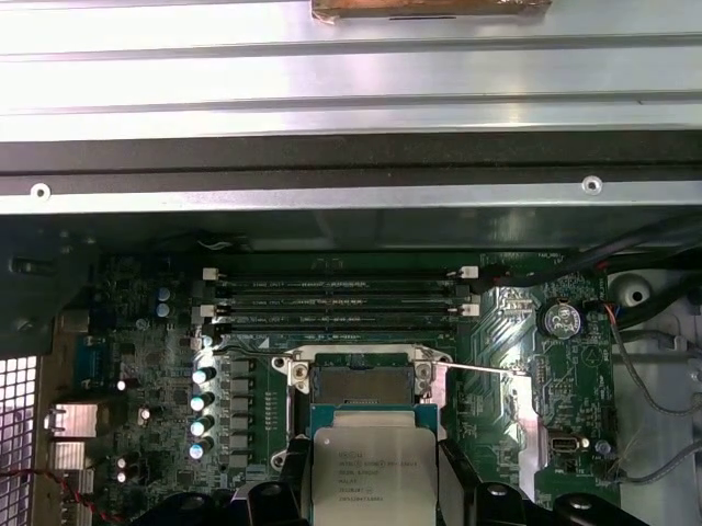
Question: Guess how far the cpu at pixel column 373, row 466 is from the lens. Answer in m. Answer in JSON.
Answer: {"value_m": 0.144}

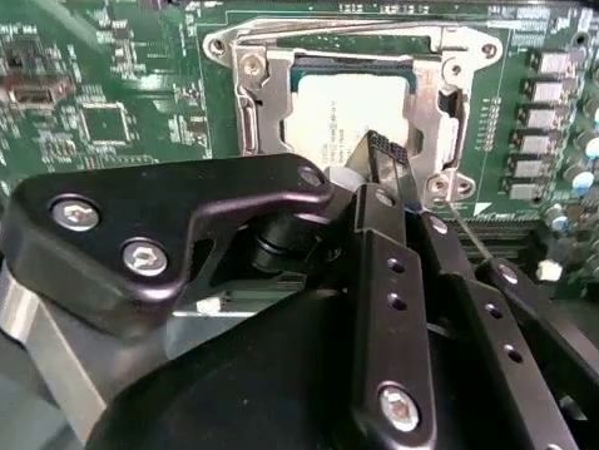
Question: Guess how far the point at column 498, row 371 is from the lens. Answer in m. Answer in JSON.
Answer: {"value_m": 0.078}

